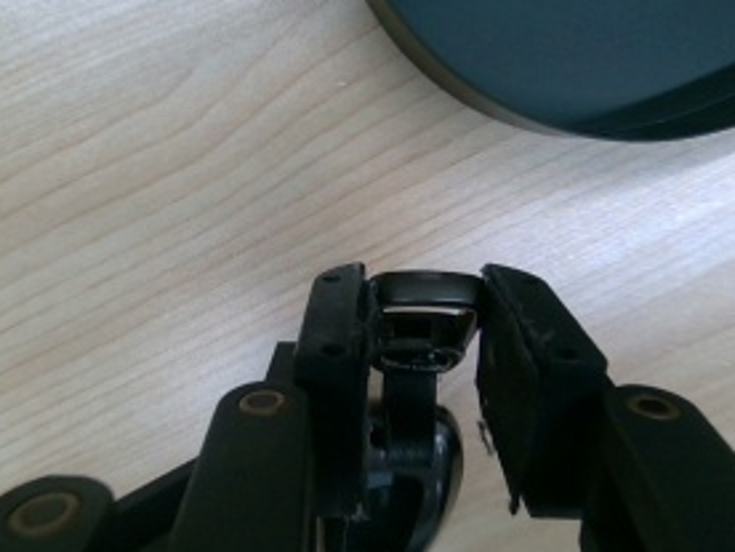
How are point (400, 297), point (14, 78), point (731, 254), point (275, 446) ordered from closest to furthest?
point (275, 446), point (400, 297), point (14, 78), point (731, 254)

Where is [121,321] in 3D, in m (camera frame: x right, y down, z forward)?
(-0.074, 0.014, 0.174)

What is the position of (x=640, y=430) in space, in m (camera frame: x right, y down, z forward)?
(0.032, 0.018, 0.067)

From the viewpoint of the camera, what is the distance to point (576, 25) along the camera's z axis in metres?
0.16

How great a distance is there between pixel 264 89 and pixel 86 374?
4.01 inches

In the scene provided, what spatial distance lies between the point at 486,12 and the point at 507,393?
0.11 m

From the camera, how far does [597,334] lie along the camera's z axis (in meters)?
0.18

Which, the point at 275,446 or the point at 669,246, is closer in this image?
the point at 275,446

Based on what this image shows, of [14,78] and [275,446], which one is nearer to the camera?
[275,446]

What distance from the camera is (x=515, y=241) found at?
0.568ft

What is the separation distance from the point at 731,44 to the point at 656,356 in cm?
9.4

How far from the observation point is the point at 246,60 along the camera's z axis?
0.16 metres

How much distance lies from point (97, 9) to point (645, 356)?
0.623 ft

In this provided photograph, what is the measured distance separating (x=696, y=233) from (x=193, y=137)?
15.2 cm

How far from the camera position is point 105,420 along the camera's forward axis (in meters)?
0.18

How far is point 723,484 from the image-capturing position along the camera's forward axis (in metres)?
0.06

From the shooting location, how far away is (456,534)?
0.647ft

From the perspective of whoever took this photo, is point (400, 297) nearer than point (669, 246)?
Yes

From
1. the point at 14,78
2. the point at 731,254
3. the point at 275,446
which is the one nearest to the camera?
the point at 275,446

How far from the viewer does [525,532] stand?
0.651 feet

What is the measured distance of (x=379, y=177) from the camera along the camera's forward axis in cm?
16.7

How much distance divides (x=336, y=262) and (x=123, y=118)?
71mm

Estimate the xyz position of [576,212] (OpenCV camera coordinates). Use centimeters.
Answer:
(6.2, -1.9, 17.2)
